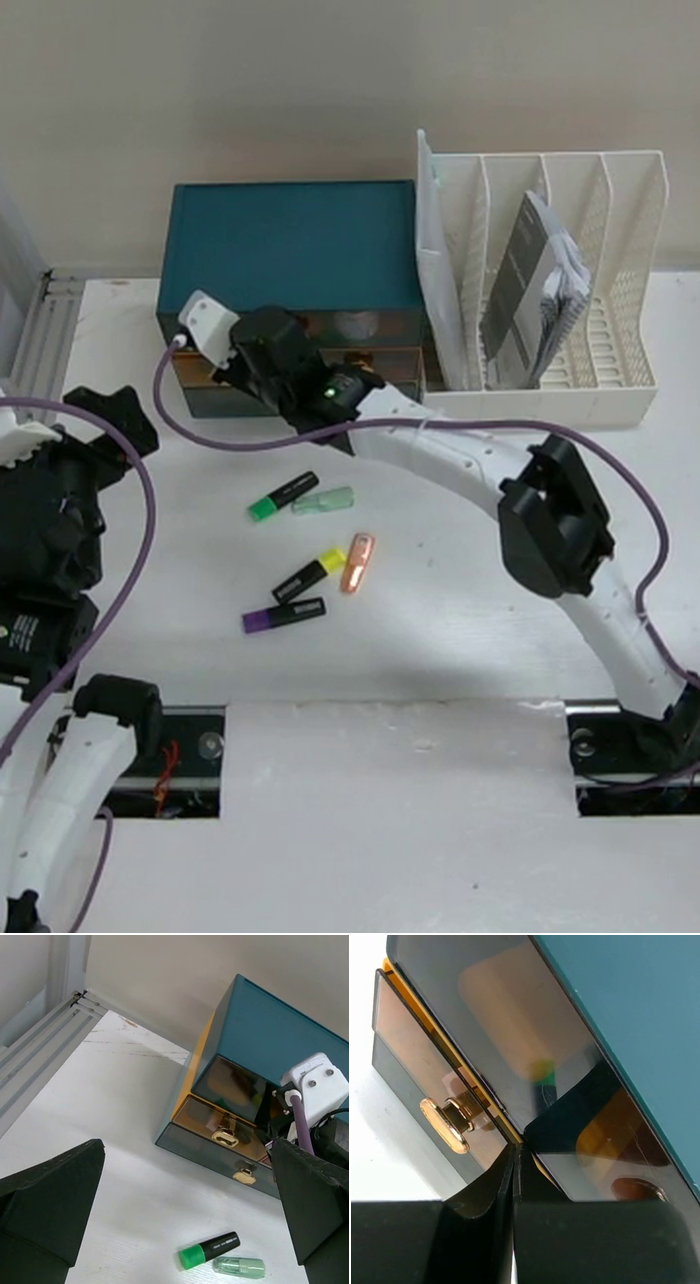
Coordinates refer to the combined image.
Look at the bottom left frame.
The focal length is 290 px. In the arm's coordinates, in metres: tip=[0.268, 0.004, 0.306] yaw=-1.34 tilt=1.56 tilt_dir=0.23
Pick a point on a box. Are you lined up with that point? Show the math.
Box: at (289, 1029)
Spot straight below the gripper: (93, 1258)
Offset right in the image ≈ 0.198 m
Offset up in the image ≈ 0.300 m
Image right, in the arm's axes = (cos(yaw), sin(yaw)) = (cos(-1.34), sin(-1.34)) = (0.229, -0.973)
Image up, in the arm's axes = (-sin(yaw), cos(yaw)) = (0.973, 0.229)
Move = offset right * image right + offset up * image up = 0.198 * (0.229, -0.973) + 0.300 * (0.973, 0.229) = (0.337, -0.124) m
Target = tip + move = (0.268, 0.004) + (0.337, -0.124) = (0.605, -0.120) m
Length of the move = sqrt(0.337^2 + (-0.124)^2) = 0.359 m
Lined up (within 0.02 m)? 0.359 >= 0.02, so no
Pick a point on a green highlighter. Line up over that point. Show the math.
Green highlighter: at (210, 1250)
Spot straight below the gripper: (93, 1258)
Offset right in the image ≈ 0.162 m
Offset up in the image ≈ 0.020 m
Image right, in the arm's axes = (cos(yaw), sin(yaw)) = (cos(-1.34), sin(-1.34)) = (0.229, -0.973)
Image up, in the arm's axes = (-sin(yaw), cos(yaw)) = (0.973, 0.229)
Move = offset right * image right + offset up * image up = 0.162 * (0.229, -0.973) + 0.020 * (0.973, 0.229) = (0.057, -0.153) m
Target = tip + move = (0.268, 0.004) + (0.057, -0.153) = (0.325, -0.149) m
Length of the move = sqrt(0.057^2 + (-0.153)^2) = 0.163 m
Lined up before the move (within 0.02 m)? 0.163 >= 0.02, so no
